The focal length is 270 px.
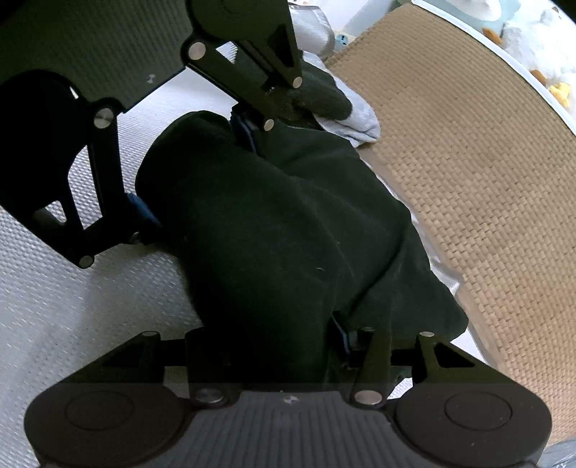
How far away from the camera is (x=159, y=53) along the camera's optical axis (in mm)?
62

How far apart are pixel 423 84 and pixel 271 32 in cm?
46.0

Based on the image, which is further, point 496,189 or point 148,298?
point 496,189

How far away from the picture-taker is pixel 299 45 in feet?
1.371

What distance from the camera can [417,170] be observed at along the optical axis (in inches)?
16.17

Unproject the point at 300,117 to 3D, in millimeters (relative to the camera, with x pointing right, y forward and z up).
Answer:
(14, 354, 198)

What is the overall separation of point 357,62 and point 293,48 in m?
0.495

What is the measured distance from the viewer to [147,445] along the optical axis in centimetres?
3.4

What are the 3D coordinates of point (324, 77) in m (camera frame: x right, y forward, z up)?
(0.051, 0.340, 0.266)

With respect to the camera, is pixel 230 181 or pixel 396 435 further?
pixel 230 181

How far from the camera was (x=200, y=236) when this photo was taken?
0.104m

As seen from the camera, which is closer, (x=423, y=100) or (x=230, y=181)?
(x=230, y=181)

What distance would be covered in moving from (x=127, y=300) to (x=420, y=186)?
44.3cm

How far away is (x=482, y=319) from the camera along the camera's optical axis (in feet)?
1.139

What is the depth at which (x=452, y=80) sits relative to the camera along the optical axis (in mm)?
351

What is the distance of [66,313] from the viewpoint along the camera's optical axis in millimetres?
94

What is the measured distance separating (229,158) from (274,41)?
0.203ft

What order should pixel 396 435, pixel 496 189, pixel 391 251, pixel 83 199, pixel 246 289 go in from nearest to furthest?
pixel 396 435
pixel 246 289
pixel 83 199
pixel 391 251
pixel 496 189

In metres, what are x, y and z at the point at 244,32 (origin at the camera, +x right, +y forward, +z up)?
(-0.018, 0.077, 0.086)

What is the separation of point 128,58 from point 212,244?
0.256ft

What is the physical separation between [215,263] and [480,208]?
1.400 ft

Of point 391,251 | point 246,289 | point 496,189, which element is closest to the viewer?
point 246,289

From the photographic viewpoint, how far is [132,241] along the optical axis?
0.120 meters
